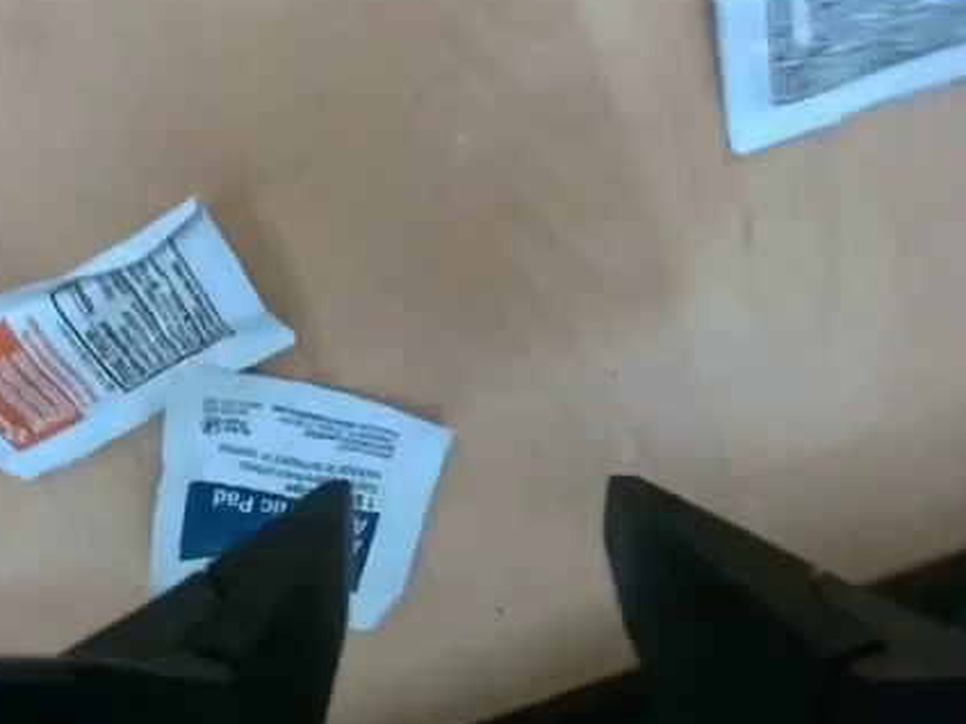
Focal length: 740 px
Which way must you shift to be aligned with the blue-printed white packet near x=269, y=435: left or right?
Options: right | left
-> left
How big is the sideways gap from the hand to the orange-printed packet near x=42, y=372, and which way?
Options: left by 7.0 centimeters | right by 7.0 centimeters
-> left by 7.0 centimeters
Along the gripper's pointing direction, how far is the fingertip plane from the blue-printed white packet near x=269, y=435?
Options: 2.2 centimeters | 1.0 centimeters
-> 2.2 centimeters
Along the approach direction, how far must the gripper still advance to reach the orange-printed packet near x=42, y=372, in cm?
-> 1.7 centimeters
